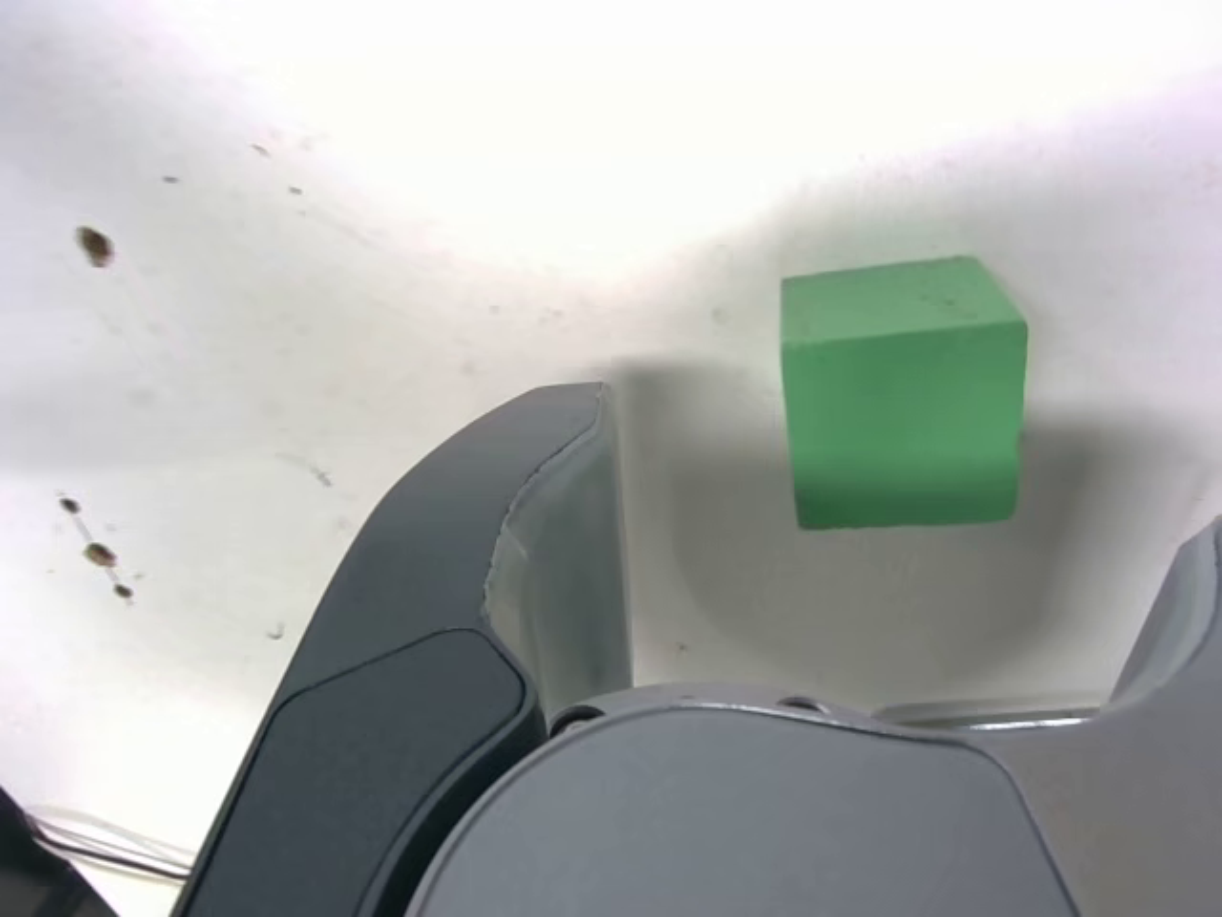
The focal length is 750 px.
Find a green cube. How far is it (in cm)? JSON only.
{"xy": [902, 354], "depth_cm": 12.2}
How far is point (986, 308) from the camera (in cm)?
12.4
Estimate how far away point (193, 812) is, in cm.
33.7
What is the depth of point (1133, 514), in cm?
17.3
